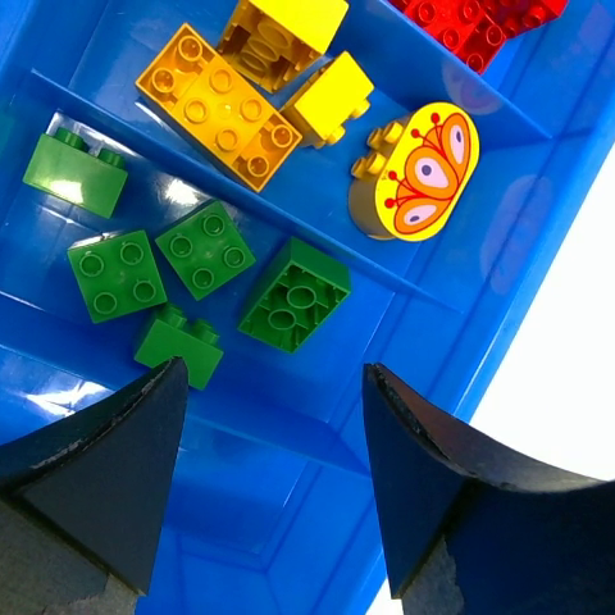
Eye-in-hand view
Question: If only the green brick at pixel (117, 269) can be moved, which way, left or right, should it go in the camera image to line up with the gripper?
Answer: Right

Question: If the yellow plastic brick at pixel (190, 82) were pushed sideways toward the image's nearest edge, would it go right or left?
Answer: Left

